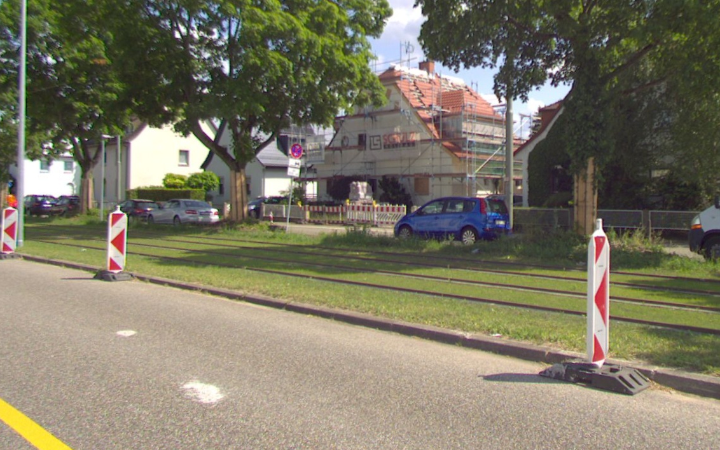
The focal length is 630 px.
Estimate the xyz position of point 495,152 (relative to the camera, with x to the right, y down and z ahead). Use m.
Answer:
(8.12, -4.20, 37.02)

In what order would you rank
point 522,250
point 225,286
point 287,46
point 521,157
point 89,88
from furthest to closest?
point 89,88 > point 521,157 > point 287,46 > point 522,250 > point 225,286

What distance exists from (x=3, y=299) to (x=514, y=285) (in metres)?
7.74

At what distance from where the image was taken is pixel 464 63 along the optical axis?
61.1 feet

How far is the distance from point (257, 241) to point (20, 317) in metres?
14.5

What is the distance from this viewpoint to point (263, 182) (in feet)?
168

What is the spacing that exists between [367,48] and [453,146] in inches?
446

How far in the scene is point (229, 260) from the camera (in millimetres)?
15982

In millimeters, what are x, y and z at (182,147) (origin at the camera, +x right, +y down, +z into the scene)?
(-17684, -7742, 66454)

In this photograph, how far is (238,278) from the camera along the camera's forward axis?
12246 mm

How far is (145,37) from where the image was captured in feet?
82.4

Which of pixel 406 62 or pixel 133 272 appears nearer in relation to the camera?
pixel 133 272

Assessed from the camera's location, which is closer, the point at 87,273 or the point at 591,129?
the point at 87,273

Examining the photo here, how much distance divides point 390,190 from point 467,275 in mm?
25980

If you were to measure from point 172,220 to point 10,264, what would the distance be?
1659 cm

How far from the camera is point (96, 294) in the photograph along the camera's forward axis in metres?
10.2

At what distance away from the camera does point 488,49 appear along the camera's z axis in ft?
62.6

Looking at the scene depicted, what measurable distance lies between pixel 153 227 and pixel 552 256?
2050 centimetres

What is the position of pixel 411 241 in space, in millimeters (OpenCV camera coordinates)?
(1587, 491, 19220)

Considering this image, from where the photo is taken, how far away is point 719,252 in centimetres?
1331

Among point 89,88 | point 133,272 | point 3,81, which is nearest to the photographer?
point 133,272

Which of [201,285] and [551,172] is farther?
[551,172]

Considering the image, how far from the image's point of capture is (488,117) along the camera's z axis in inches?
1566
